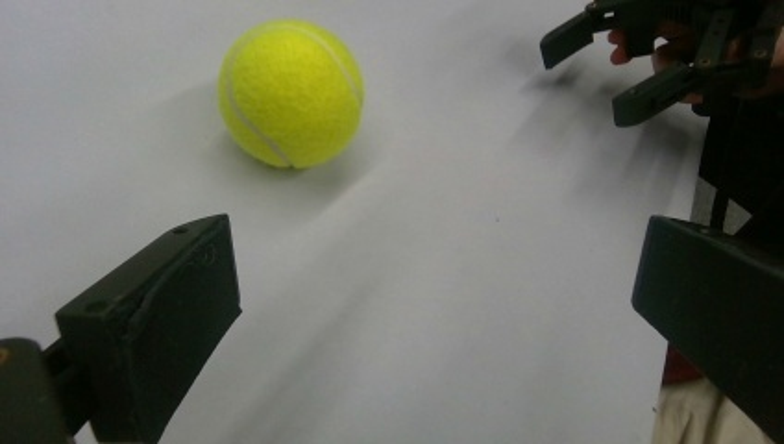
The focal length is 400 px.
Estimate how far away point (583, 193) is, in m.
0.27
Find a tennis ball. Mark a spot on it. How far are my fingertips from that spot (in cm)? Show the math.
Where the fingertips would meet: pixel (428, 229), depth ≈ 11.2 cm
Tennis ball: pixel (289, 84), depth ≈ 16.0 cm
Ahead = object depth − fingertip depth = 16.0 − 11.2 = 4.8 cm
Right of the fingertips ≈ -5.1 cm
Down from the fingertips ≈ -5.7 cm
Distance = √(ahead² + right² + down²) = √(4.8² + (-5.1)² + (-5.7)²) = 9.0 cm
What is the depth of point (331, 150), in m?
0.19
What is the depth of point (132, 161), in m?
0.19
